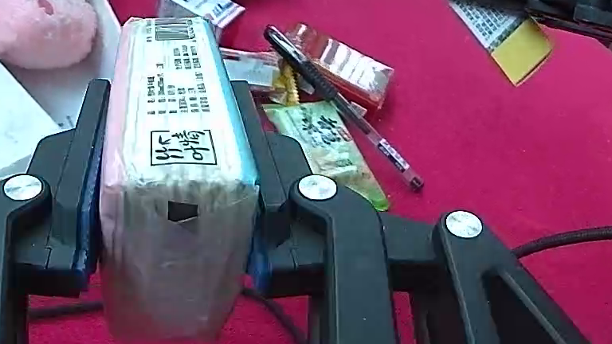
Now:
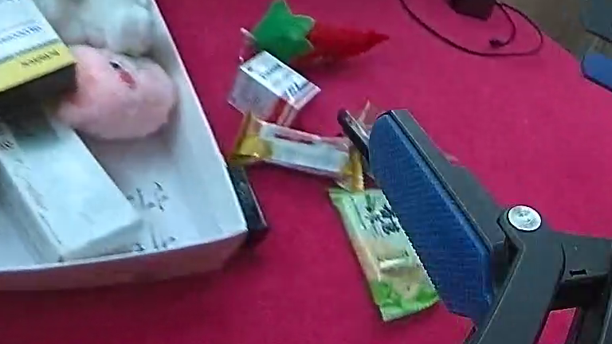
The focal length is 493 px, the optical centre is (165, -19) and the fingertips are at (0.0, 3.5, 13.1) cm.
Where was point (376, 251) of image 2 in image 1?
[317, 161]
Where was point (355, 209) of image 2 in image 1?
[290, 121]
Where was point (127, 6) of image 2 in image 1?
out of view
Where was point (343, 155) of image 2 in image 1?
[272, 69]
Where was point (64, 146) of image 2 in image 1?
out of view
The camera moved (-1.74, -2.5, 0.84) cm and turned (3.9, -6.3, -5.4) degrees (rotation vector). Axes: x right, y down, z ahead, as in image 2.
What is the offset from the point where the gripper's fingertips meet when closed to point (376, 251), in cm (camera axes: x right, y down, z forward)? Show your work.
In image 1: (317, 161)
Lens distortion: too large to triangulate
Estimated depth ≈ 22.5 cm
Right of the camera ≈ 11.7 cm
Down from the camera ≈ 15.0 cm
Offset = (right, down, depth) - fingertips = (11.7, 15.0, 22.5) - (0.0, 3.5, 13.1) = (11.7, 11.5, 9.4) cm
If I closed now, would that point be between the fingertips? no
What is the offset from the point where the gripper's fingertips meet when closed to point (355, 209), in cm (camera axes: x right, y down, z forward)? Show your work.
In image 1: (290, 121)
Lens distortion: too large to triangulate
Estimated depth ≈ 25.2 cm
Right of the camera ≈ 11.2 cm
Down from the camera ≈ 13.4 cm
Offset = (right, down, depth) - fingertips = (11.2, 13.4, 25.2) - (0.0, 3.5, 13.1) = (11.2, 9.9, 12.1) cm
If I closed now, would that point be between the fingertips? no
